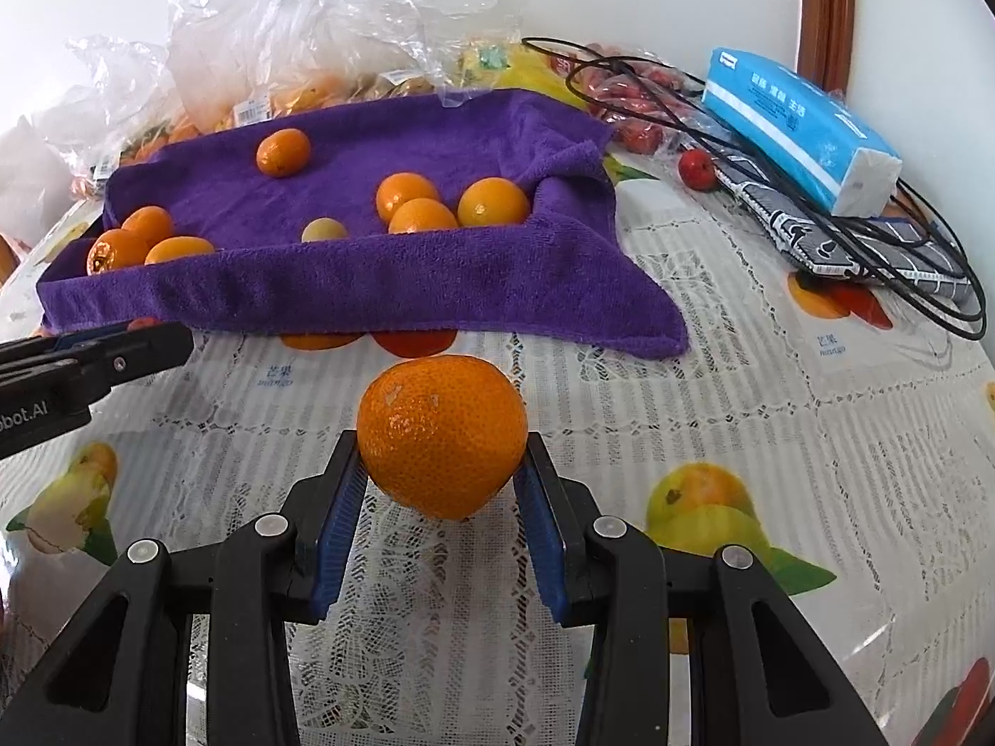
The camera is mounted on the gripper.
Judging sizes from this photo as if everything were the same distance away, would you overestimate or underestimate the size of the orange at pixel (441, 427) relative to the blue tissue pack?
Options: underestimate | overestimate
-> overestimate
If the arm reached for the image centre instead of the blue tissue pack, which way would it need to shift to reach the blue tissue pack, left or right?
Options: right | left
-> right
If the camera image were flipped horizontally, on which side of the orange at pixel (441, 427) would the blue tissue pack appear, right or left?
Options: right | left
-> left
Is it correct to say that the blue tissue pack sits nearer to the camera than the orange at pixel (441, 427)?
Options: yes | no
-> no
